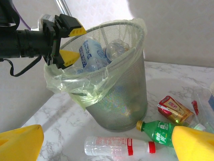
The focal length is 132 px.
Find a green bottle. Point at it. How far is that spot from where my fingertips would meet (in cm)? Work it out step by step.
Where the fingertips would meet: pixel (107, 132), depth ≈ 9.3 cm
Green bottle: pixel (160, 130), depth ≈ 35.4 cm
Forward = object depth - fingertip depth = 35.4 - 9.3 = 26.1 cm
Right of the fingertips ≈ 14.6 cm
Down from the fingertips ≈ 9.7 cm
Straight-line distance = √(forward² + right² + down²) = √(26.1² + 14.6² + 9.7²) = 31.4 cm
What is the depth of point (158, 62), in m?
0.65
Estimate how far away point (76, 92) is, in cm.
26.5
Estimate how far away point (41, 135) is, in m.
0.09
